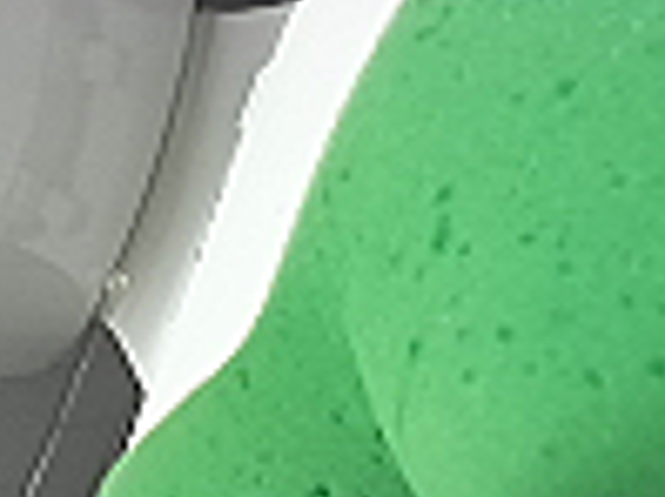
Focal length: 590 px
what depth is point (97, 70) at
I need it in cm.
about 32.8cm
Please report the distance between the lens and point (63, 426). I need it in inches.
about 26.6in
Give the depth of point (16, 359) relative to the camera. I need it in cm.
about 39.9cm
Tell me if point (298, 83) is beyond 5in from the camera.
yes
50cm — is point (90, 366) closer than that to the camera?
no
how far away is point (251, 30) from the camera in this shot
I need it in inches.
about 13.3in
